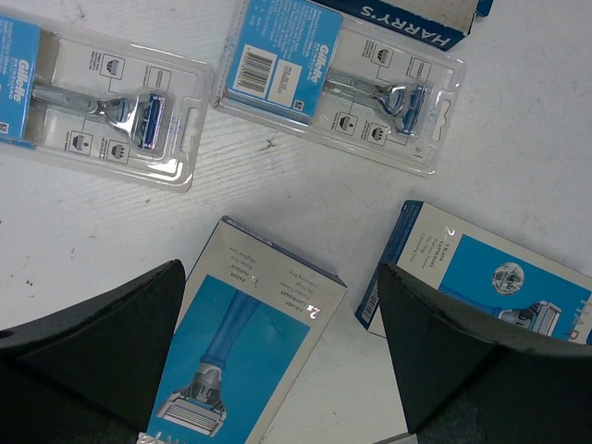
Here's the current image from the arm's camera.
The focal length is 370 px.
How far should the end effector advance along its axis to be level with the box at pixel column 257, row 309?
43 mm along the approach axis.
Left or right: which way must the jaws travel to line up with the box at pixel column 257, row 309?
For the box at pixel column 257, row 309, it's left.
